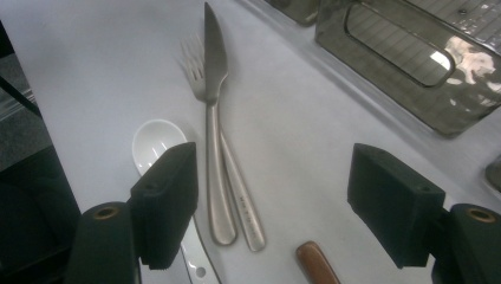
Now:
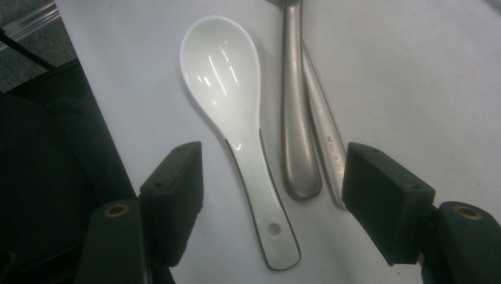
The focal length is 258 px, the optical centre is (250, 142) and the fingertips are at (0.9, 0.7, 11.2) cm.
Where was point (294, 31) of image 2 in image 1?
[214, 116]
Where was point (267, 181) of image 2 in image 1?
[195, 235]
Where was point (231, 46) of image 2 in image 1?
[168, 139]
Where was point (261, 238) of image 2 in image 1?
[192, 280]
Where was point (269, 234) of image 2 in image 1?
[198, 276]
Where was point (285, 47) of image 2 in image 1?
[208, 128]
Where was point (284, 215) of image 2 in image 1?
[208, 261]
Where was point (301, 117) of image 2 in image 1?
[221, 183]
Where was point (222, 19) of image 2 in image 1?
[162, 121]
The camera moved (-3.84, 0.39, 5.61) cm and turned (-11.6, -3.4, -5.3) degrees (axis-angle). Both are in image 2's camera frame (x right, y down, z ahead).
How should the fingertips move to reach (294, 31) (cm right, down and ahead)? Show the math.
Match in image 1: (214, 116)
Lens distortion: small
With the camera's turn undone = (214, 116) rotated by (11.6, 3.4, 5.3) degrees = (233, 59)
Disparity in x = 233 − 294 = -61 px
Pixels from centre = 233 − 250 = -17 px
Depth = (focal length × move right − pixels from centre × move ahead) ÷ disparity = (258 × (-3.84) − (-17) × 5.61) ÷ (-61) = (-990.72 − (-95.37)) ÷ (-61) = -895.35 ÷ (-61) = 14.7 cm
Right of the camera = (x − centre x) × depth ÷ focal length = (294 − 250) × 14.7 ÷ 258 = 2.5 cm
Down from the camera = (y − centre y) × depth ÷ focal length = (31 − 142) × 14.7 ÷ 258 = -6.3 cm
Offset = (right, down, depth) − fingertips = (2.5, -6.3, 14.7) − (0.9, 0.7, 11.2) = (1.6, -7.0, 3.5) cm
Between the fingers? no
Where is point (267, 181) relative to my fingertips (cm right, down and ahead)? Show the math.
Match in image 1: (195, 235)
Lens distortion: small
With the camera's turn undone = (195, 235) rotated by (11.6, 3.4, 5.3) degrees = (208, 174)
Disparity in x = 208 − 267 = -59 px
Pixels from centre = 208 − 250 = -42 px
Depth = (focal length × move right − pixels from centre × move ahead) ÷ disparity = (258 × (-3.84) − (-42) × 5.61) ÷ (-59) = (-990.72 − (-235.62)) ÷ (-59) = -755.1 ÷ (-59) = 12.8 cm
Right of the camera = (x − centre x) × depth ÷ focal length = (267 − 250) × 12.8 ÷ 258 = 0.8 cm
Down from the camera = (y − centre y) × depth ÷ focal length = (181 − 142) × 12.8 ÷ 258 = 1.9 cm
Offset = (right, down, depth) − fingertips = (0.8, 1.9, 12.8) − (0.9, 0.7, 11.2) = (-0.1, 1.2, 1.6) cm
Between the fingers? maybe
